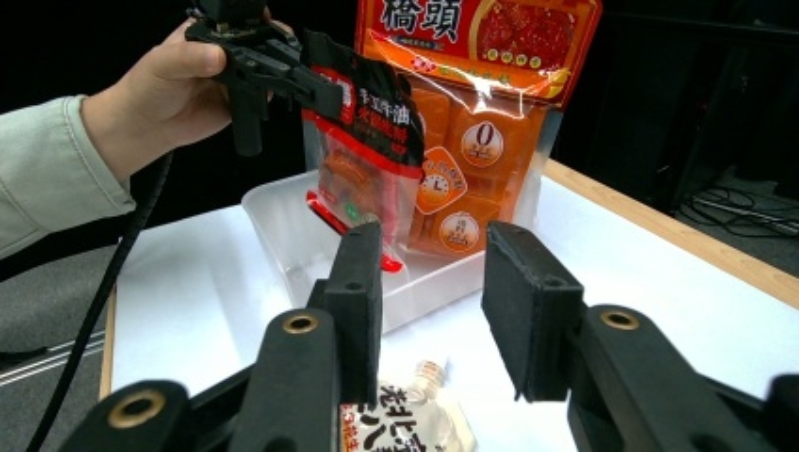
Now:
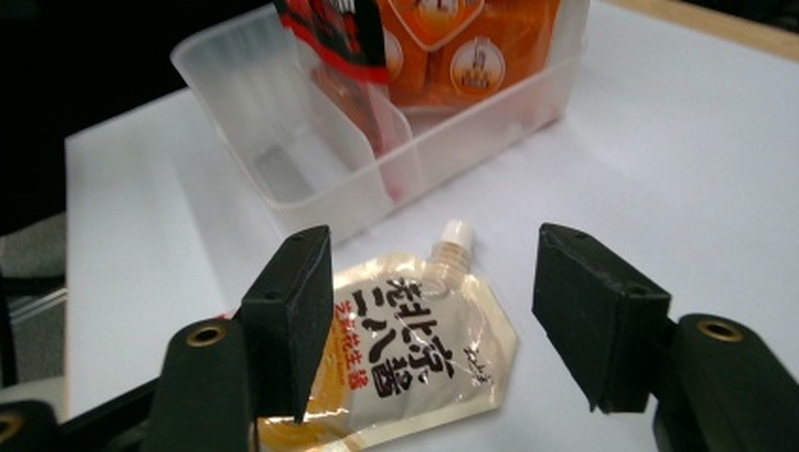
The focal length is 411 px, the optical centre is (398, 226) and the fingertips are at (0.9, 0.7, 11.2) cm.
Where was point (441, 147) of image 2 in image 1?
[429, 288]
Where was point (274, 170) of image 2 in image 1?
[295, 284]
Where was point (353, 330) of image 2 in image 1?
[353, 423]
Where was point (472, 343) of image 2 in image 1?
[441, 441]
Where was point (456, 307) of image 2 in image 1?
[431, 413]
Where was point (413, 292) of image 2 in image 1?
[400, 398]
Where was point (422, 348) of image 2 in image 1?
[404, 441]
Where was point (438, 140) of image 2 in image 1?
[427, 283]
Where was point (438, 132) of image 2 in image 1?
[428, 278]
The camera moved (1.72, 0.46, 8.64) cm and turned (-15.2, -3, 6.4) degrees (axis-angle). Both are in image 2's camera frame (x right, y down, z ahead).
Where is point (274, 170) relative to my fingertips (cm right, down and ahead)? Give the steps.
Same point in image 1: (295, 284)
Lens distortion: small
Without the rotation = (295, 284) rotated by (15.2, 3, -6.4) degrees = (319, 184)
Parallax in x = 319 − 274 = 45 px
Pixels from centre = 319 − 398 = -79 px
Depth = (focal length × move right − pixels from centre × move ahead) ÷ parallax = (411 × 1.72 − (-79) × 8.64) ÷ 45 = (706.92 − (-682.56)) ÷ 45 = 1389.48 ÷ 45 = 30.9 cm
Right of the camera = (x − centre x) × depth ÷ focal length = (274 − 398) × 30.9 ÷ 411 = -9.3 cm
Down from the camera = (y − centre y) × depth ÷ focal length = (170 − 226) × 30.9 ÷ 411 = -4.2 cm
From the fingertips = (right, down, depth) − fingertips = (-9.3, -4.2, 30.9) − (0.9, 0.7, 11.2) = (-10.2, -4.9, 19.7) cm
Between the fingers? no
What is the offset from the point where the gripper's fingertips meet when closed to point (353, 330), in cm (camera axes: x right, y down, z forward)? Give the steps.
Same point in image 1: (353, 423)
Lens distortion: small
Without the rotation = (353, 423) rotated by (15.2, 3, -6.4) degrees = (392, 304)
Parallax in x = 392 − 353 = 39 px
Pixels from centre = 392 − 398 = -6 px
Depth = (focal length × move right − pixels from centre × move ahead) ÷ parallax = (411 × 1.72 − (-6) × 8.64) ÷ 39 = (706.92 − (-51.84)) ÷ 39 = 758.76 ÷ 39 = 19.5 cm
Right of the camera = (x − centre x) × depth ÷ focal length = (353 − 398) × 19.5 ÷ 411 = -2.1 cm
Down from the camera = (y − centre y) × depth ÷ focal length = (330 − 226) × 19.5 ÷ 411 = 4.9 cm
From the fingertips = (right, down, depth) − fingertips = (-2.1, 4.9, 19.5) − (0.9, 0.7, 11.2) = (-3.0, 4.2, 8.3) cm
Between the fingers? no
